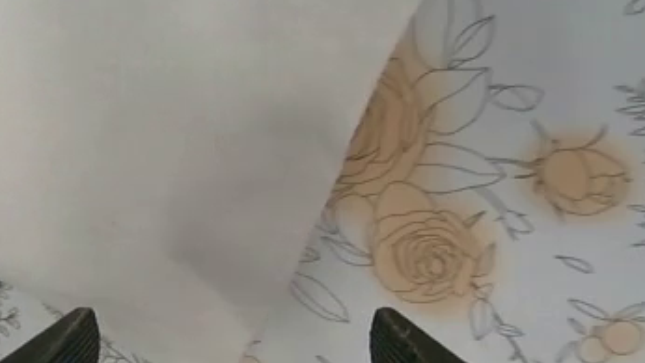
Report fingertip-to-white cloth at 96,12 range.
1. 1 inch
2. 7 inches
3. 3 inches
3
